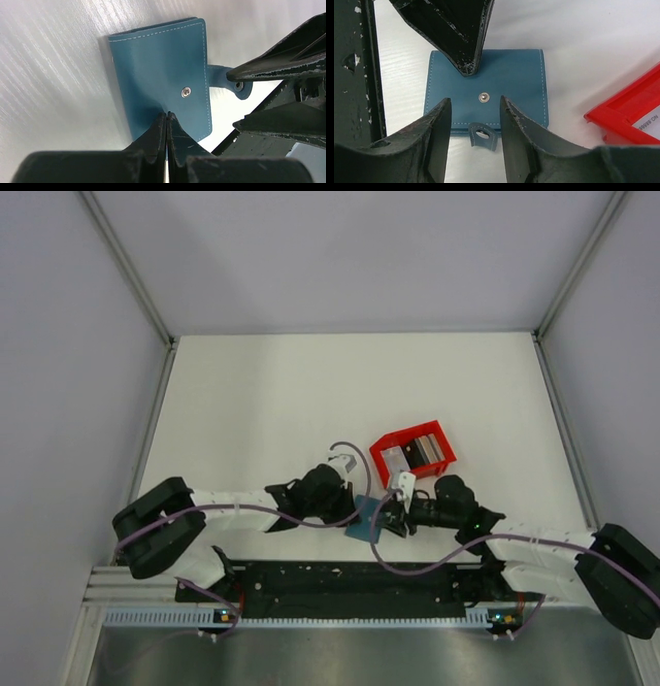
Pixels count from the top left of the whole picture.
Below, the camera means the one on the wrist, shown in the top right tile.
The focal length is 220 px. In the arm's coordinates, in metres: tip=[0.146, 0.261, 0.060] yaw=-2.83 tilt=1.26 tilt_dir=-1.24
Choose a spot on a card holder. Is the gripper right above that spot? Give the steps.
Card holder: pixel (521, 77)
Going straight down, the gripper lands at: (479, 113)
Gap right in the image ≈ 0.036 m
Gap up in the image ≈ 0.031 m
Image right, in the arm's axes = (cos(yaw), sin(yaw)) = (cos(-2.83), sin(-2.83)) = (-0.952, -0.307)
Image up, in the arm's axes = (-sin(yaw), cos(yaw)) = (0.307, -0.952)
Move = gap right × image right + gap up × image up = 0.036 × (-0.952, -0.307) + 0.031 × (0.307, -0.952) = (-0.025, -0.041) m
New position = tip + move = (0.146, 0.261) + (-0.025, -0.041) = (0.121, 0.220) m
Length of the move = √((-0.025)² + (-0.041)²) = 0.048 m
Lined up (within 0.02 m)? 0.048 ≥ 0.02, so no
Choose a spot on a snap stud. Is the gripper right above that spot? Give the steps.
Snap stud: pixel (482, 98)
Going straight down, the gripper lands at: (479, 113)
Gap right in the image ≈ 0.003 m
Gap up in the image ≈ 0.014 m
Image right, in the arm's axes = (cos(yaw), sin(yaw)) = (cos(-2.83), sin(-2.83)) = (-0.952, -0.307)
Image up, in the arm's axes = (-sin(yaw), cos(yaw)) = (0.307, -0.952)
Move = gap right × image right + gap up × image up = 0.003 × (-0.952, -0.307) + 0.014 × (0.307, -0.952) = (0.001, -0.014) m
New position = tip + move = (0.146, 0.261) + (0.001, -0.014) = (0.147, 0.247) m
Length of the move = √(0.001² + (-0.014)²) = 0.014 m
Lined up (within 0.02 m)? 0.014 < 0.02, so yes
